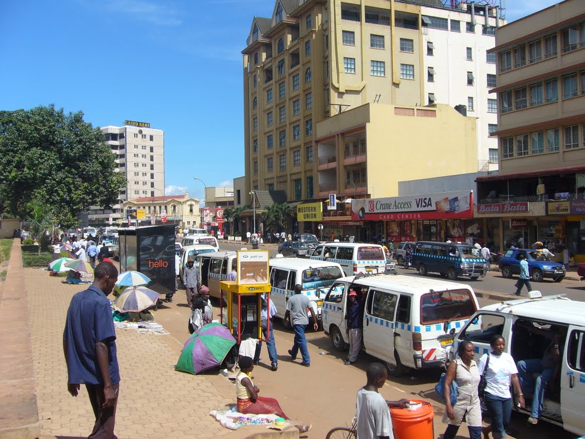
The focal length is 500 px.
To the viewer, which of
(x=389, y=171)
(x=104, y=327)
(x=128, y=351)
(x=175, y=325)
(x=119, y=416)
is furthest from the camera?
(x=389, y=171)

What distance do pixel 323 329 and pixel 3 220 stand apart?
210ft

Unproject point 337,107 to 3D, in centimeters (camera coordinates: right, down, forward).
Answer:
(487, -1198, 5362)

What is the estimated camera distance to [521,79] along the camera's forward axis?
3328cm

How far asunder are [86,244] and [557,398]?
29833 mm

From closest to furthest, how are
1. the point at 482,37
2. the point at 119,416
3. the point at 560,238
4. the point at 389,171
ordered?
the point at 119,416
the point at 560,238
the point at 389,171
the point at 482,37

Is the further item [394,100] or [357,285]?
[394,100]

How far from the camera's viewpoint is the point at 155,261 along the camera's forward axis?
56.8 ft

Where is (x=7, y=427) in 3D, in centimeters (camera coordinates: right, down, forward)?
(-288, 210, 505)

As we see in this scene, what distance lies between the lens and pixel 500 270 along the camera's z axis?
27.0 meters

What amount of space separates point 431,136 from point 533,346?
145 ft

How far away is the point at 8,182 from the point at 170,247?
28.9m

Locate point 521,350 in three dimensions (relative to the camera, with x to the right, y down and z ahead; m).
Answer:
(3.21, 1.84, 7.01)

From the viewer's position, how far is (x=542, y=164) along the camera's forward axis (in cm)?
3198

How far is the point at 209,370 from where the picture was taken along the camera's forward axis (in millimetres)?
9117

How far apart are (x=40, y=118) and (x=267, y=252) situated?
35.7 meters

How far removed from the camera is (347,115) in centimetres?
4950

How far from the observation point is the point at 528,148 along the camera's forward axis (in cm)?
3306

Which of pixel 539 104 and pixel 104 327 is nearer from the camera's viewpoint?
pixel 104 327

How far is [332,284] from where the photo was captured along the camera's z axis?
11.7 meters

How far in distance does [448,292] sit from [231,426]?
482 centimetres

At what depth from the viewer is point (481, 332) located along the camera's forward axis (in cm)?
761

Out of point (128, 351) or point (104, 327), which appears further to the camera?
point (128, 351)
